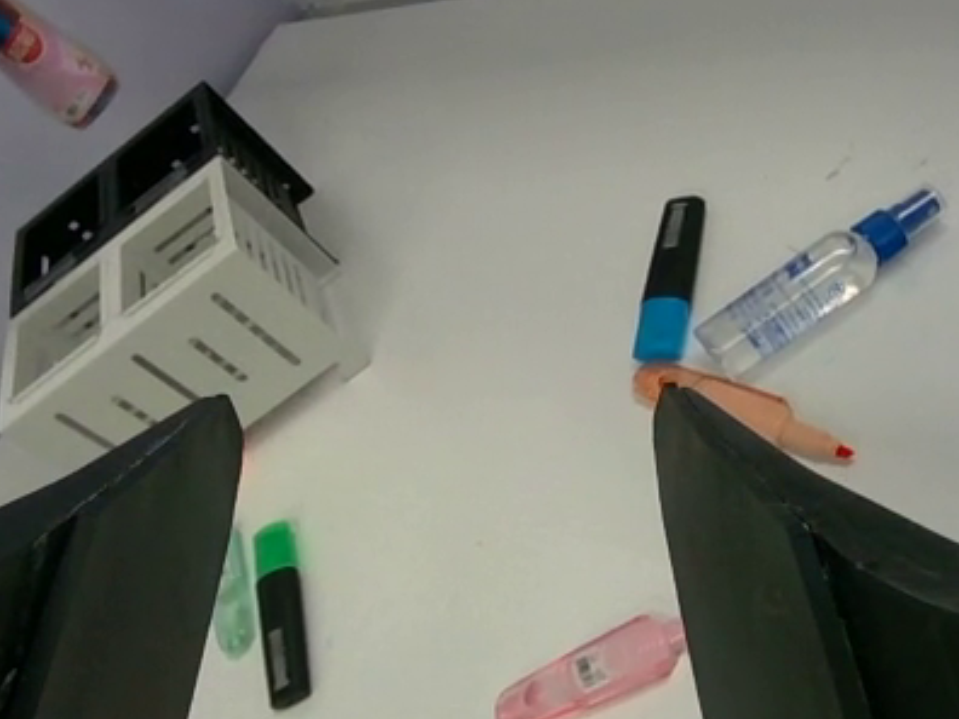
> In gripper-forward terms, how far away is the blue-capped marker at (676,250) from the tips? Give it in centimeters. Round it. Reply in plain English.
Along where the gripper points, the separation between its tips and the blue-capped marker at (676,250) is 27 cm.
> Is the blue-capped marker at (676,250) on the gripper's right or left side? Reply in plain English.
Aligning the TCP with the blue-capped marker at (676,250) requires a shift to the right.
